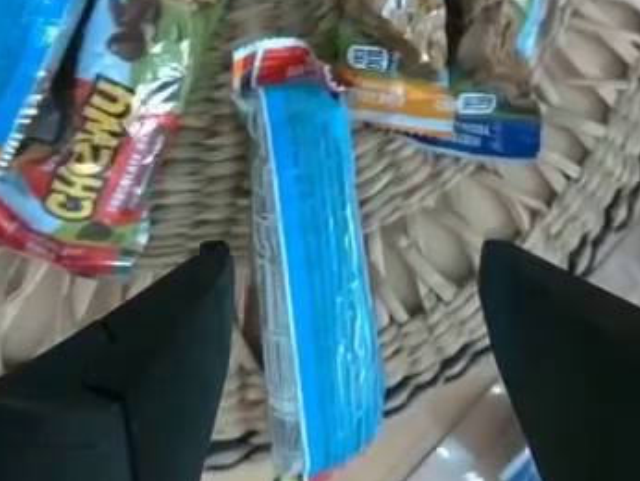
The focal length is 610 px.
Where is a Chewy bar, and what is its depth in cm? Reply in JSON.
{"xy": [324, 374], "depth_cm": 16.3}
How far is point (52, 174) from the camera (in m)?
0.132
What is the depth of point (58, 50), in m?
0.134
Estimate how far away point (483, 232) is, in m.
0.197
